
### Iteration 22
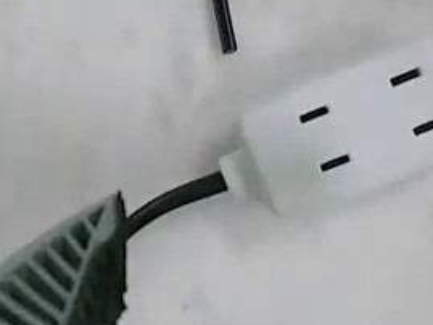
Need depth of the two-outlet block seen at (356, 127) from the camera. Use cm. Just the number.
16.4

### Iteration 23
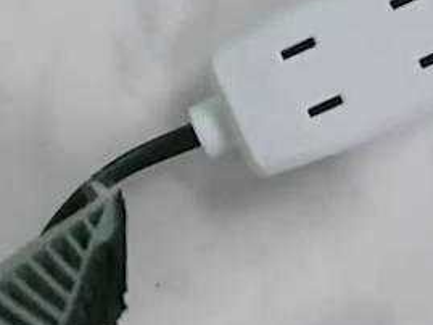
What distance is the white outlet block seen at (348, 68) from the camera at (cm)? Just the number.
13.3
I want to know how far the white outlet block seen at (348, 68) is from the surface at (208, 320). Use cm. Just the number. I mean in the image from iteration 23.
6.1

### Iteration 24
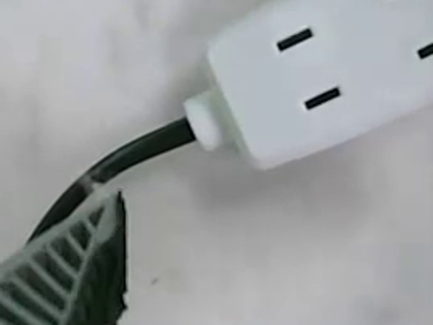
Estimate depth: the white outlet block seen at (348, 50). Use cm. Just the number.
13.0
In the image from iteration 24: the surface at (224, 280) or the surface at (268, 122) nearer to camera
surface at (268, 122)
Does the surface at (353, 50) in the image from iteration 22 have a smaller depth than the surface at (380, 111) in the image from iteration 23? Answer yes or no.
No
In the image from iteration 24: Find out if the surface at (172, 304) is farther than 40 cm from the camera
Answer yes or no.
No
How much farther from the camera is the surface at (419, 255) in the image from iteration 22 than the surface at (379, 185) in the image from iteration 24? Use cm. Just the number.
3.2
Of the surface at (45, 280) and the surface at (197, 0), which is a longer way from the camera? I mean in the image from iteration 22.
surface at (197, 0)
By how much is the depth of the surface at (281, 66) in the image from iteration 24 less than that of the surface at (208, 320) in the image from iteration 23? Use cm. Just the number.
2.6
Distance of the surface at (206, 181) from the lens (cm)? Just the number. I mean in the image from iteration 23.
15.5
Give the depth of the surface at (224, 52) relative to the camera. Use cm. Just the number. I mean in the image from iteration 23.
13.5
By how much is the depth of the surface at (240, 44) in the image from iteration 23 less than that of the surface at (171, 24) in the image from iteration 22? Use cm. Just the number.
5.2
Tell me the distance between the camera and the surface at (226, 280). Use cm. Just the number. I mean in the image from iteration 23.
15.5
